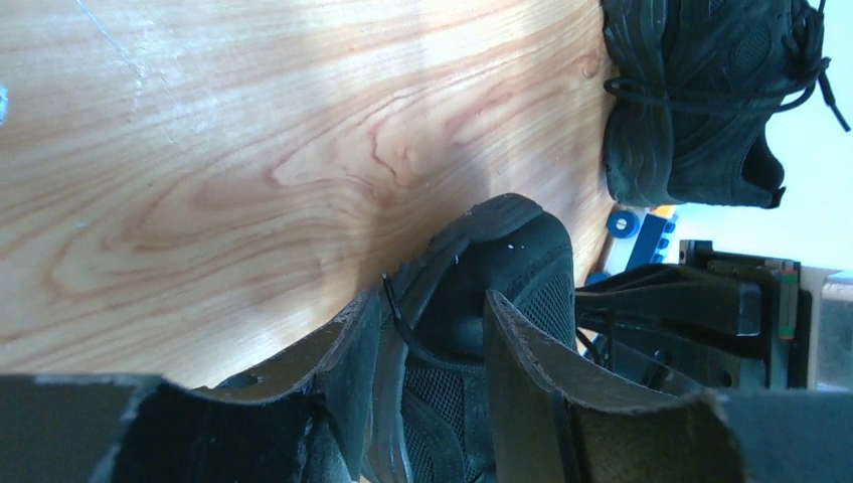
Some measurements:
left or right of the gripper, the shoe at x=712, y=57? Confirmed: right.
Along the approach direction, how far is the shoe at x=712, y=57 past the fingertips? I need it in mm. No need to be exact. The shoe at x=712, y=57: 151 mm.
